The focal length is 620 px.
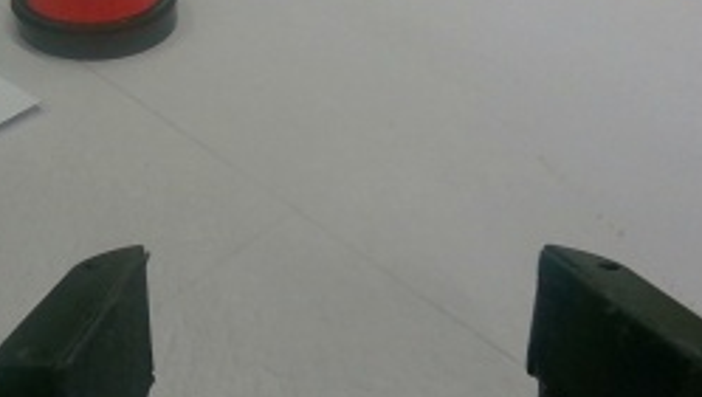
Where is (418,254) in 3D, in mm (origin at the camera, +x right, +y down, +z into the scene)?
(20, 18, 190)

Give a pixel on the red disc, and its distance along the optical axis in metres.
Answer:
[97, 4], 0.254 metres

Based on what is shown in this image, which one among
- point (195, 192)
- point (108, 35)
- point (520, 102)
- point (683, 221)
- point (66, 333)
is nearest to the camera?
point (66, 333)

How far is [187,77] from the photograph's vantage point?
24.4 centimetres

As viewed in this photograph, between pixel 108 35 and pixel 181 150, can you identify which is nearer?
pixel 181 150

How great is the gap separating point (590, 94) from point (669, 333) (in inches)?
8.49

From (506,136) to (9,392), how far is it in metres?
0.209

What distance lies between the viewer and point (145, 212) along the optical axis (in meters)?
0.187

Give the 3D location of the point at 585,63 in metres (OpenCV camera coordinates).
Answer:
(0.103, -0.059, 0.290)

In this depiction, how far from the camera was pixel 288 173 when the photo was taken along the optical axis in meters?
0.210

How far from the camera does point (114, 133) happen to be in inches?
8.38

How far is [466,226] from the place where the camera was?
203 millimetres

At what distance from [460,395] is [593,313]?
0.078 metres

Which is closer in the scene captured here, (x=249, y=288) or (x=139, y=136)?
(x=249, y=288)

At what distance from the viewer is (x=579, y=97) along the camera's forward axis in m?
0.269

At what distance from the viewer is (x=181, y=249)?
178 mm

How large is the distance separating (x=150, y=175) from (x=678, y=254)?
0.565ft

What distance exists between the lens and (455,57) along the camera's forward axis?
28.1cm
